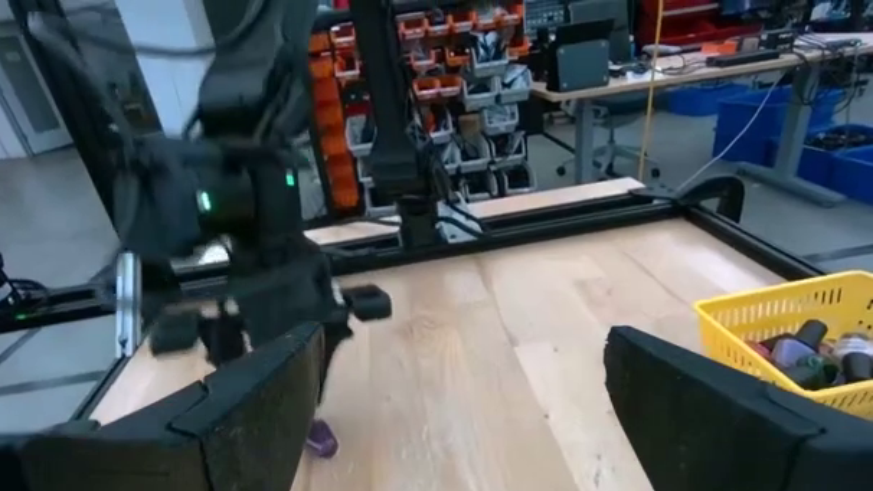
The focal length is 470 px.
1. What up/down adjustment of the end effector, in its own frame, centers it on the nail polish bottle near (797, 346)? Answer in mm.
126mm down
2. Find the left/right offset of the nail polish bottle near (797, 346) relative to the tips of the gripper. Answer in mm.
277mm to the right
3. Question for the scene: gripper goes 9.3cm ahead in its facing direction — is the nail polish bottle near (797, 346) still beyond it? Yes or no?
Yes
